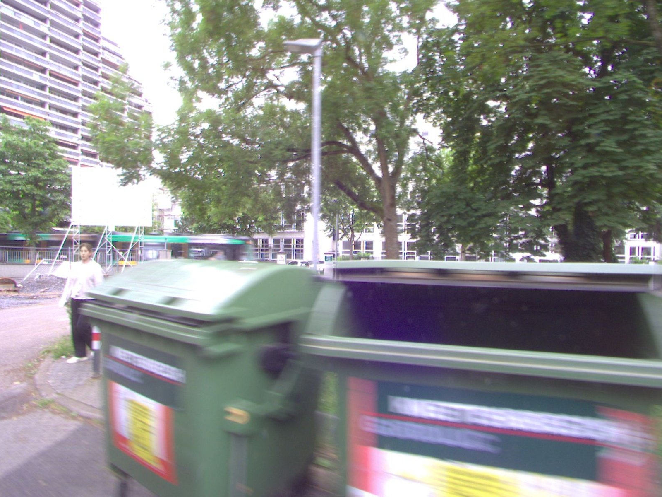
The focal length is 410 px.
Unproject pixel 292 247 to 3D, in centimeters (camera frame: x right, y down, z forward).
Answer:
(-513, -14, 5442)

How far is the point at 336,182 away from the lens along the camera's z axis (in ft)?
52.0

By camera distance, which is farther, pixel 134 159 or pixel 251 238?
pixel 251 238

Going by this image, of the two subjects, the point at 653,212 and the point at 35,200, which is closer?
the point at 653,212

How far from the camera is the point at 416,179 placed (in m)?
18.9

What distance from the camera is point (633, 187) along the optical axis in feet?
39.2

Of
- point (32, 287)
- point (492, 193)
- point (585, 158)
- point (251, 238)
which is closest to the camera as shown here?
point (585, 158)

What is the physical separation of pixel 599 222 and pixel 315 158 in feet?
33.1

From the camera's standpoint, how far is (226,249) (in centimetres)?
3484

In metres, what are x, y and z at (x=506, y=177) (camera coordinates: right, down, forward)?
(6.19, -2.42, 14.26)

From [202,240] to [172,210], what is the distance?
30.6 meters

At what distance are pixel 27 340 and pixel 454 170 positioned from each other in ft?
52.0

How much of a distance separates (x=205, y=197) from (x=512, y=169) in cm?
1133

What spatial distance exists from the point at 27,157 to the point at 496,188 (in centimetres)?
3197

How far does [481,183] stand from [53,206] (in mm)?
28981

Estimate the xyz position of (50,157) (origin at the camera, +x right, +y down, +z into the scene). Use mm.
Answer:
(-21078, -6590, 31004)

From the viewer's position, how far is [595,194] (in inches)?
473

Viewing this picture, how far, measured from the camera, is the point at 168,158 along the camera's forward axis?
845 centimetres

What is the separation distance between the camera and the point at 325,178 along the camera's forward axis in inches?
660

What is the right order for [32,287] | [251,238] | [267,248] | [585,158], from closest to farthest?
[585,158], [32,287], [251,238], [267,248]

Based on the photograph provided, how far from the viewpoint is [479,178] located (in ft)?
60.6

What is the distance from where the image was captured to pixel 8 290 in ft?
55.7

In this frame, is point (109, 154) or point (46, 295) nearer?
point (109, 154)
